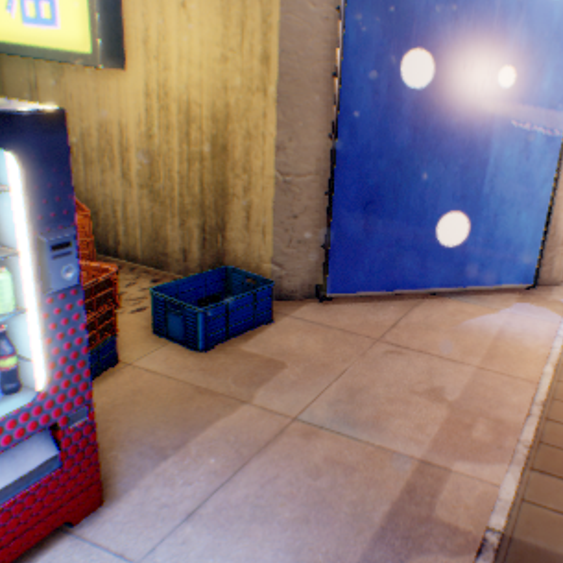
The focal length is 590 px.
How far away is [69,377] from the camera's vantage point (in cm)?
303

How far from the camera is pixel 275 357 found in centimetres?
511

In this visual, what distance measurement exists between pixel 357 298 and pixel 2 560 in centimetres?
420

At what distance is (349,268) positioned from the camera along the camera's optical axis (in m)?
6.08

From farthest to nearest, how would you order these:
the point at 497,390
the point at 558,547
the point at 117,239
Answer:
the point at 117,239 → the point at 497,390 → the point at 558,547

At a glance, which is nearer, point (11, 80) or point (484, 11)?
point (484, 11)

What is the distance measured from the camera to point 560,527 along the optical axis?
10.4 feet

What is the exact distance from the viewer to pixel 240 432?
409 cm

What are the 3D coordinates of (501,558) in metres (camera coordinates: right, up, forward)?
(1.19, -1.50, 2.96)

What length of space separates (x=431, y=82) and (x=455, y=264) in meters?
1.96

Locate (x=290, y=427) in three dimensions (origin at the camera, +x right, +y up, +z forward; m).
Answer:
(0.10, -1.02, 4.14)

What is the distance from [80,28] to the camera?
20.2 ft

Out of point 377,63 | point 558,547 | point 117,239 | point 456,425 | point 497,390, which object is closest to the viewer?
point 558,547

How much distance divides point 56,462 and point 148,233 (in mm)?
4041

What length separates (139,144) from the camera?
21.6 ft

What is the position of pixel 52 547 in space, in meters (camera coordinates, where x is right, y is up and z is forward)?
(-1.09, -1.33, 3.20)

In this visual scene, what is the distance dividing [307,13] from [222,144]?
57.5 inches

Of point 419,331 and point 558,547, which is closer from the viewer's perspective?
point 558,547

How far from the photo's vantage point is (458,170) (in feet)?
19.5

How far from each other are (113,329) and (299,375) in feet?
4.76

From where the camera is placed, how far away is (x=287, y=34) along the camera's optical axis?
539cm

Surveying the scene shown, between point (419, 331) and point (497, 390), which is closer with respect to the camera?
point (497, 390)

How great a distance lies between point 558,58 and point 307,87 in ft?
8.69
